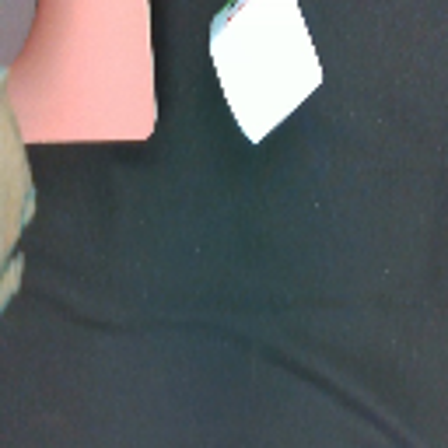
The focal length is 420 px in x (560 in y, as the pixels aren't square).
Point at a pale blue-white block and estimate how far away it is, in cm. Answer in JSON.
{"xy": [267, 64], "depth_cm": 22.9}
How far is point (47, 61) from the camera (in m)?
0.247
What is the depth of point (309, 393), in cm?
36.4
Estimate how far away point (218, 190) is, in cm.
30.5
